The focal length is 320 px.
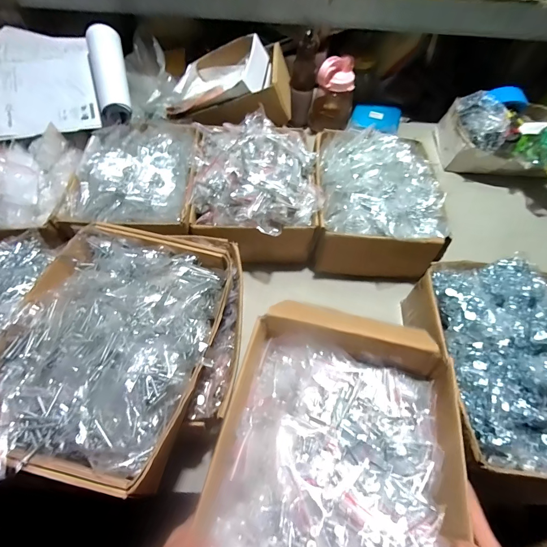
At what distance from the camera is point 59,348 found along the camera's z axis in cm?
36.7

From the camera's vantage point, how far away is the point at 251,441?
0.419m

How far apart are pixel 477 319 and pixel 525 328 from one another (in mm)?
69

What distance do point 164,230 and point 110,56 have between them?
1.496 ft

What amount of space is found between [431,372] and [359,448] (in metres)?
0.136

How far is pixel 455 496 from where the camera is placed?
12.91 inches

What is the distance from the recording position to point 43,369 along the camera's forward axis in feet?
1.168

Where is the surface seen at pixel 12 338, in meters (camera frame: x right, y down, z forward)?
(-0.310, 0.077, 0.380)

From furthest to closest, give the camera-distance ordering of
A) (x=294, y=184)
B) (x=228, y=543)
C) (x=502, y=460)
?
(x=294, y=184), (x=502, y=460), (x=228, y=543)

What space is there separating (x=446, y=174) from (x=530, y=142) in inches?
7.70

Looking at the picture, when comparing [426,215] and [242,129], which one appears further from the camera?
[242,129]

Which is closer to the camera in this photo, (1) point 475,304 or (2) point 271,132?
(1) point 475,304

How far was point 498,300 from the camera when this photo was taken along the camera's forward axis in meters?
0.559

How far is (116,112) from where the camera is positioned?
2.346 ft

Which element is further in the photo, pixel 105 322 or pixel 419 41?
pixel 419 41

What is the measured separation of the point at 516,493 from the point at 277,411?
0.539 metres

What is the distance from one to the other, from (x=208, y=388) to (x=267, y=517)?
165mm

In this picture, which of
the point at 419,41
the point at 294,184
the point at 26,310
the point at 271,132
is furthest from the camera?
the point at 419,41

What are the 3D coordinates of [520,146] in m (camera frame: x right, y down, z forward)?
(0.644, -0.332, 0.834)

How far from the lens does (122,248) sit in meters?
0.453

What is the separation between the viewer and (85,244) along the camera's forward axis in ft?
1.526

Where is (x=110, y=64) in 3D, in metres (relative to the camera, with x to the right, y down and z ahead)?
(-0.367, -0.470, 0.722)

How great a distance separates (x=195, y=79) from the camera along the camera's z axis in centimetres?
89.9
